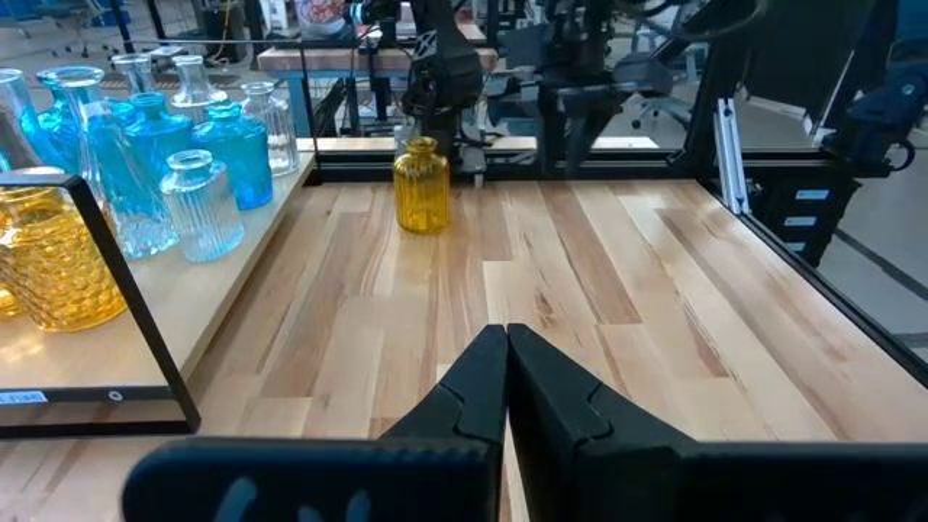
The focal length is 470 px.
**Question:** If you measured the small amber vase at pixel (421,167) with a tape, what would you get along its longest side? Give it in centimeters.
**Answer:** 10.5

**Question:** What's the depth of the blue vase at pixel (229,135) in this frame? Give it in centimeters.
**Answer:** 44.0

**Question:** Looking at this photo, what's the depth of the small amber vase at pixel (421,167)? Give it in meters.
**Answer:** 0.502

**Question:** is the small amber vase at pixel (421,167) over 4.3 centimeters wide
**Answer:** yes

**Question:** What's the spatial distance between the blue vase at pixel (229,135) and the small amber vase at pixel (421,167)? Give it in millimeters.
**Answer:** 186

